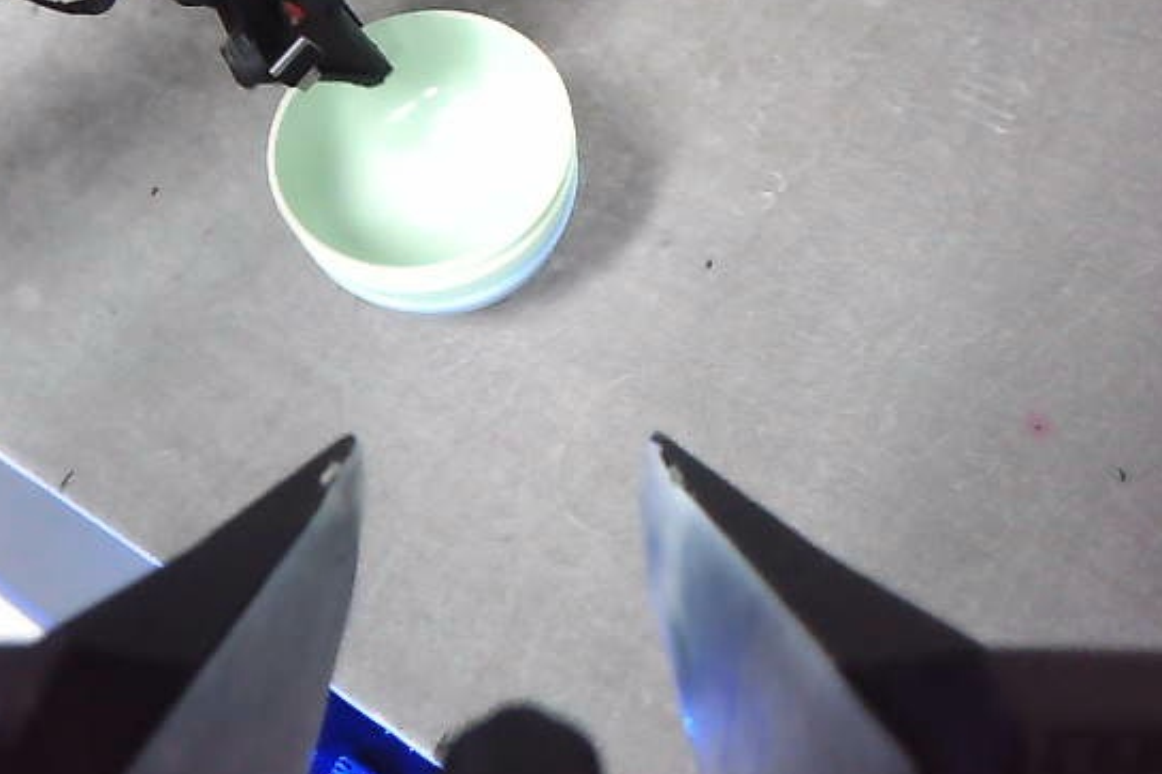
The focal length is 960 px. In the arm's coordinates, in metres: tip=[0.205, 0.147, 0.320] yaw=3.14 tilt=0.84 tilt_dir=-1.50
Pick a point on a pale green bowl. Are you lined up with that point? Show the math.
Pale green bowl: pixel (414, 182)
Spot straight below the gripper: (556, 664)
Offset right in the picture ≈ -0.065 m
Offset up in the picture ≈ 0.220 m
Picture right, in the arm's axes = (cos(yaw), sin(yaw)) = (cos(3.14), sin(3.14)) = (-1.000, 0.002)
Picture up, in the arm's axes = (-sin(yaw), cos(yaw)) = (-0.002, -1.000)
Move = offset right × picture right + offset up × picture up = -0.065 × (-1.000, 0.002) + 0.220 × (-0.002, -1.000) = (0.065, -0.220) m
New position = tip + move = (0.205, 0.147) + (0.065, -0.220) = (0.270, -0.073) m
Distance to move = √(0.065² + (-0.220)²) = 0.229 m
Lined up (within 0.02 m)? 0.229 ≥ 0.02, so no
